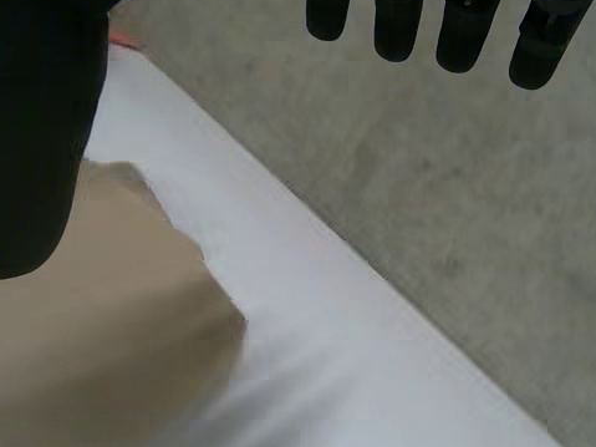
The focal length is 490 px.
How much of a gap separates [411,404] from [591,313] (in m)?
0.279

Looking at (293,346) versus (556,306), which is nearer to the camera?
(293,346)

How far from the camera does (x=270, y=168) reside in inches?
29.29

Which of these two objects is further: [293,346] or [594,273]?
[594,273]

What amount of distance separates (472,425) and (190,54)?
2.214 ft

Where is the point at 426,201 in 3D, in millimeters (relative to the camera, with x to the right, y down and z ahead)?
(167, -29, 640)

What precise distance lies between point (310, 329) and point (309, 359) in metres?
0.043

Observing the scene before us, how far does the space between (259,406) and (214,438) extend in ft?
0.154

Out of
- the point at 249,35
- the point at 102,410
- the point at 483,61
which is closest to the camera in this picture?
the point at 102,410

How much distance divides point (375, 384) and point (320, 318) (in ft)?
0.250

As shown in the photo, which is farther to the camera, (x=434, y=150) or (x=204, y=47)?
(x=204, y=47)

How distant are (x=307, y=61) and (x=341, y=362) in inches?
18.23

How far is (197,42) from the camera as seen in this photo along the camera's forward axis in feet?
2.625

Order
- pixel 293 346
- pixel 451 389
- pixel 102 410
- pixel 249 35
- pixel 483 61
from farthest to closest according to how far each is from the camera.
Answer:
pixel 249 35
pixel 483 61
pixel 451 389
pixel 293 346
pixel 102 410

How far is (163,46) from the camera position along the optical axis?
83.2 centimetres

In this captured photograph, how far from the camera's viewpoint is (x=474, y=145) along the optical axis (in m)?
0.609

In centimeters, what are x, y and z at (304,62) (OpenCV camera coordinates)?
(0.9, -23.1, 71.3)

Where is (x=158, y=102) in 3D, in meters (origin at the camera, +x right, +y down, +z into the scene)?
(-0.190, -0.165, 0.675)

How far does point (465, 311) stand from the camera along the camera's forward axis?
0.621 m

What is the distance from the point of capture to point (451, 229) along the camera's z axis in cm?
62.6

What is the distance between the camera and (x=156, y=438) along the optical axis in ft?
0.792

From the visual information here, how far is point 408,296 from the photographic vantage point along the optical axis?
0.653 m

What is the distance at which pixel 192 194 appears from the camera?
0.494 metres
